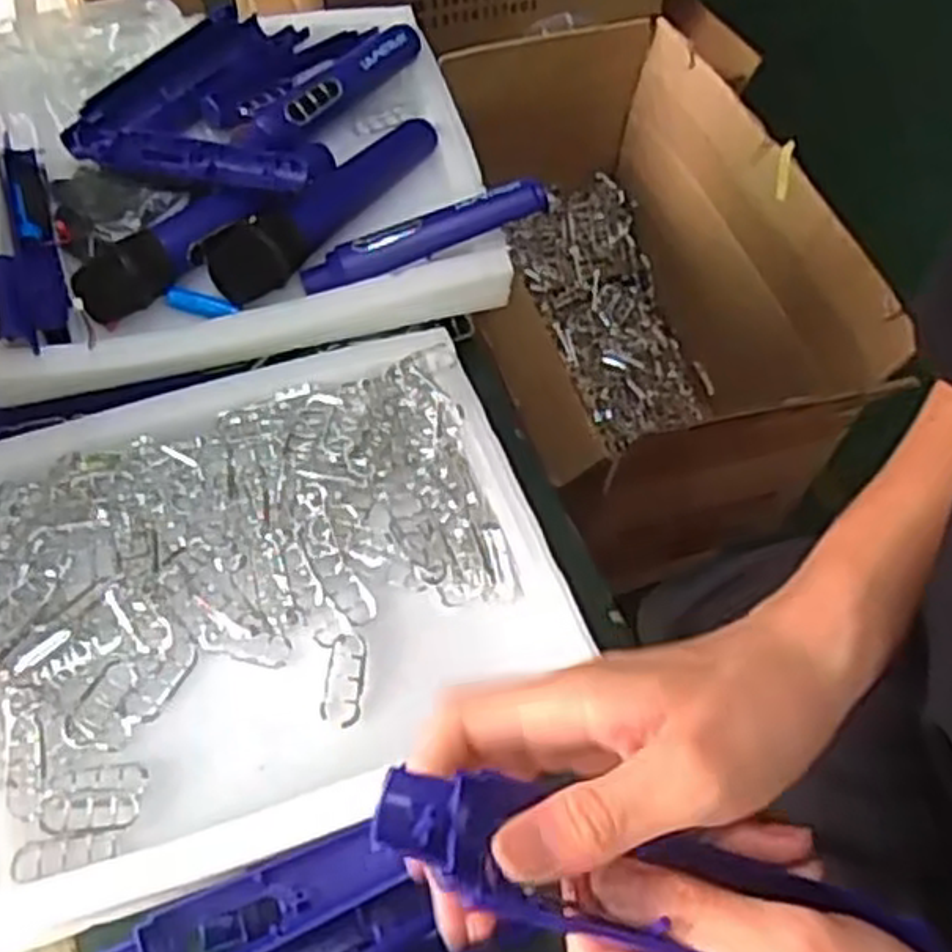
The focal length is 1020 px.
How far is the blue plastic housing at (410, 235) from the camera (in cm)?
68.6
